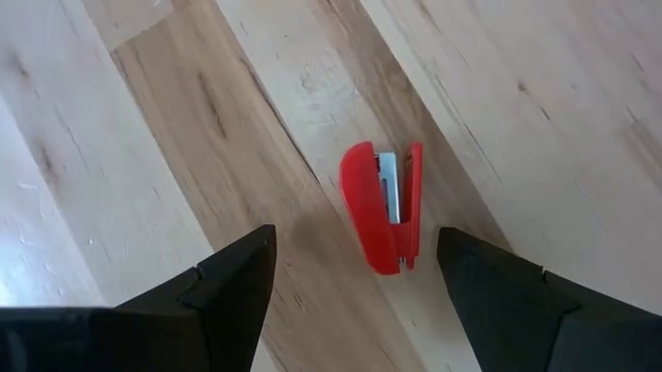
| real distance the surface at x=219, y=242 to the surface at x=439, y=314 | 7.8 cm |
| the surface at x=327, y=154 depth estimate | 11.5 cm |
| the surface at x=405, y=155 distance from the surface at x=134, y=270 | 10.2 cm |
